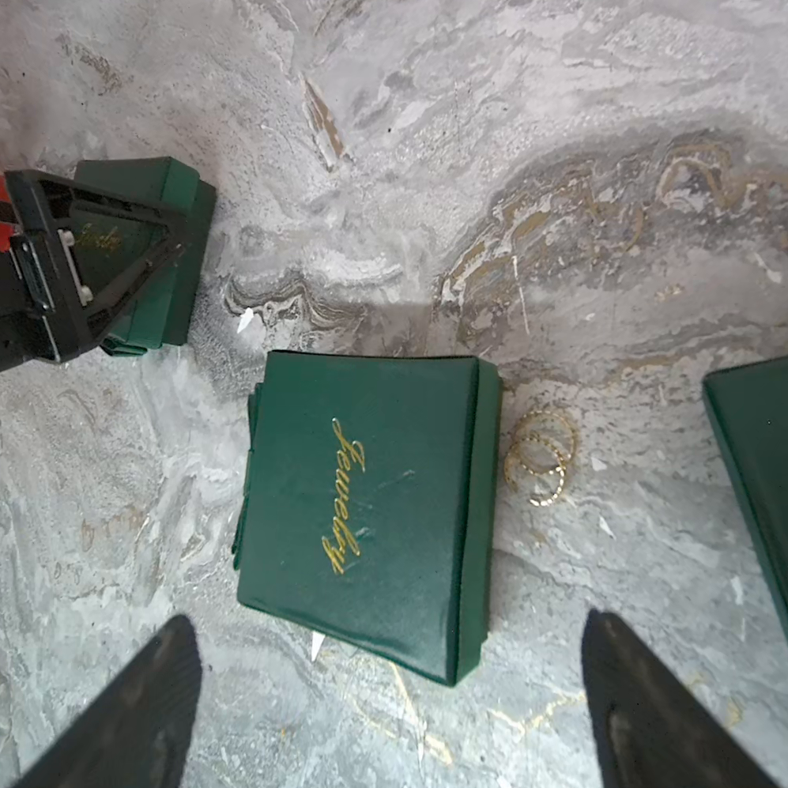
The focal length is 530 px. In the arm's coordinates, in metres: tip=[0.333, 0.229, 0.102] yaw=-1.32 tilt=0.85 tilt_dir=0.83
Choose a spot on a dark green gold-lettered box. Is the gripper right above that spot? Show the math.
Dark green gold-lettered box: pixel (361, 548)
Where the gripper would land: (549, 569)
Offset right in the image ≈ -0.047 m
Offset up in the image ≈ 0.006 m
Image right, in the arm's axes = (cos(yaw), sin(yaw)) = (cos(-1.32), sin(-1.32)) = (0.248, -0.969)
Image up, in the arm's axes = (-sin(yaw), cos(yaw)) = (0.969, 0.248)
Move = offset right * image right + offset up * image up = -0.047 * (0.248, -0.969) + 0.006 * (0.969, 0.248) = (-0.006, 0.047) m
New position = tip + move = (0.333, 0.229) + (-0.006, 0.047) = (0.327, 0.276) m
Length of the move = sqrt((-0.006)^2 + 0.047^2) = 0.047 m
Lined up (within 0.02 m)? 0.047 >= 0.02, so no
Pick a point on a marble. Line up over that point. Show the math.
Marble: pixel (625, 133)
Where the gripper would land: (549, 569)
Offset right in the image ≈ 0.035 m
Offset up in the image ≈ 0.131 m
Image right, in the arm's axes = (cos(yaw), sin(yaw)) = (cos(-1.32), sin(-1.32)) = (0.248, -0.969)
Image up, in the arm's axes = (-sin(yaw), cos(yaw)) = (0.969, 0.248)
Move = offset right * image right + offset up * image up = 0.035 * (0.248, -0.969) + 0.131 * (0.969, 0.248) = (0.136, -0.001) m
New position = tip + move = (0.333, 0.229) + (0.136, -0.001) = (0.469, 0.228) m
Length of the move = sqrt(0.136^2 + (-0.001)^2) = 0.136 m
Lined up to begin with (within 0.02 m)? 0.136 >= 0.02, so no
